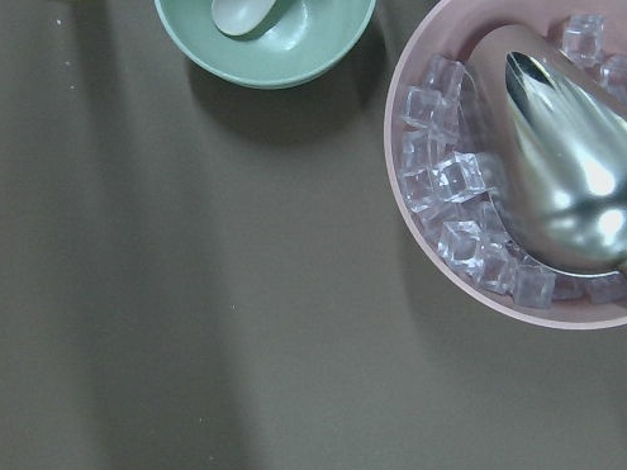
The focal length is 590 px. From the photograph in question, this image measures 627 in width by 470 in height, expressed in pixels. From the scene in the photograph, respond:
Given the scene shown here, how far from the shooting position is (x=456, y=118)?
347 millimetres

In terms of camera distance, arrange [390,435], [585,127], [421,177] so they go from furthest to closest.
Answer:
[390,435]
[421,177]
[585,127]

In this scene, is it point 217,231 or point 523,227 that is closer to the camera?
point 523,227

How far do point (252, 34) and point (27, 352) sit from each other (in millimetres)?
257

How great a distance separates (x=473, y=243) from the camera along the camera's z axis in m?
0.33

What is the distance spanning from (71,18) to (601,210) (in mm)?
360

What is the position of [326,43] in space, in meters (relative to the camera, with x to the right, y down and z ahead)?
(0.008, -0.126, 0.384)

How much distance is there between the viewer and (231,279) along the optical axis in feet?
1.29

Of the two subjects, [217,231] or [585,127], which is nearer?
[585,127]

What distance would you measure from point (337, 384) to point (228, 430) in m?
0.08

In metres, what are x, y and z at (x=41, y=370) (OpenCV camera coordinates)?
(-0.176, 0.088, 0.391)

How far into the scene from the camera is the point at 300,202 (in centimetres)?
39.5

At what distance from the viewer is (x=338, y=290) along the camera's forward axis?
1.282ft

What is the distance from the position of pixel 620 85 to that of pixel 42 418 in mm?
420

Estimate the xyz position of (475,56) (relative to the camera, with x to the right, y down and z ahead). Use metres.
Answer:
(0.095, -0.105, 0.339)

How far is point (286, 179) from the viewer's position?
1.301 ft

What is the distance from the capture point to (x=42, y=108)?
40.3 centimetres

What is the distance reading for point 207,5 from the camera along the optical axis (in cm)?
39.2

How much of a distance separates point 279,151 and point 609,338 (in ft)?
0.84

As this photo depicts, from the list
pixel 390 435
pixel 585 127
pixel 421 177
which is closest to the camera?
pixel 585 127

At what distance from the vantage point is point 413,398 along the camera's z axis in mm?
385

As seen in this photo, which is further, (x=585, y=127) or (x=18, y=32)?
(x=18, y=32)

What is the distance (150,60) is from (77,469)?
0.896ft
